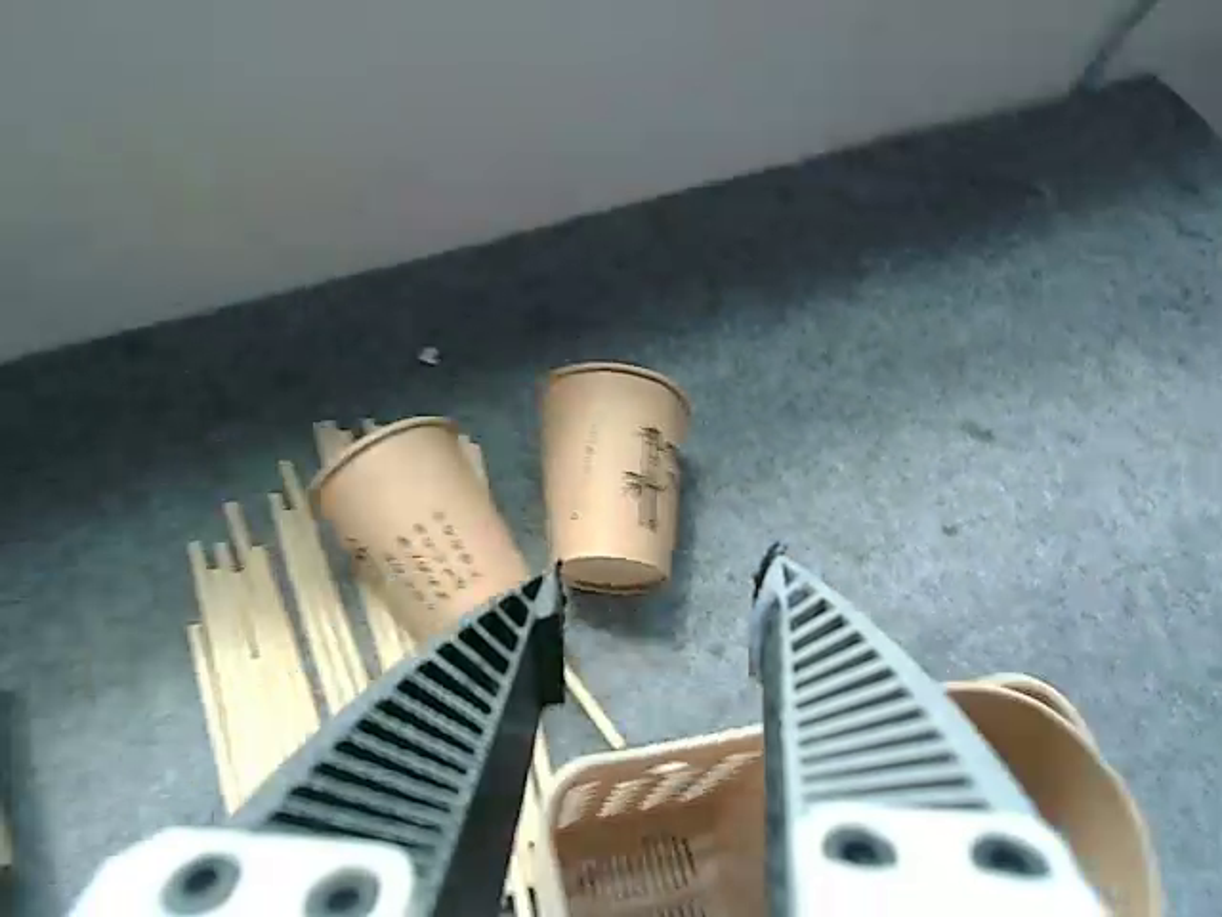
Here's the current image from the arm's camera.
**Checking: how far is the basket from my camera right now?**
Estimated at 36.1 centimeters.

**Depth of the paper cup at x=613, y=415 from the viewer?**
Close to 39.2 centimeters.

**How far should the jaws open to grab the paper cup at x=613, y=415?**
About 6.2 centimeters.

**From end to end, how long is the paper cup at x=613, y=415?**
Estimated 10.7 centimeters.

**How far do you reckon the basket at x=655, y=835 is from the paper cup at x=613, y=415?**
18.0 centimeters

